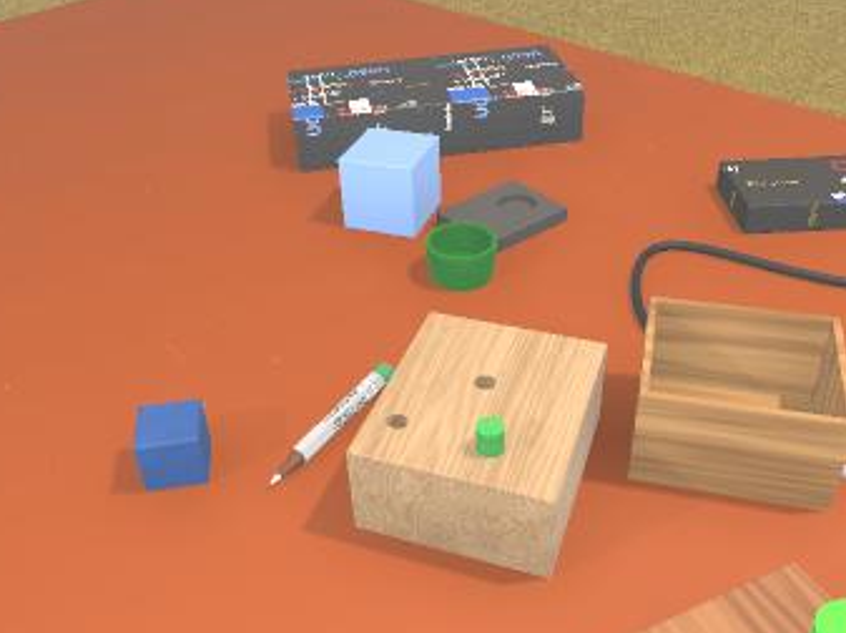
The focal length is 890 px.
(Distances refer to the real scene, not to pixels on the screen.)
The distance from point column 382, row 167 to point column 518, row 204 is 103 mm.
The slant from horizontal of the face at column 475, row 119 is 90°.
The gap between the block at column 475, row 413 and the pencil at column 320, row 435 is 20 mm.
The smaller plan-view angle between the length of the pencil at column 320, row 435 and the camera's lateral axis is 57°.
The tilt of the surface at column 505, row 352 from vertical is 90°.
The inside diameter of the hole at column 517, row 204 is 27 mm.
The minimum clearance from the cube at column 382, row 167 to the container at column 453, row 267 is 32 mm.
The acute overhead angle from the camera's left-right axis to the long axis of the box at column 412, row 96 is 9°.
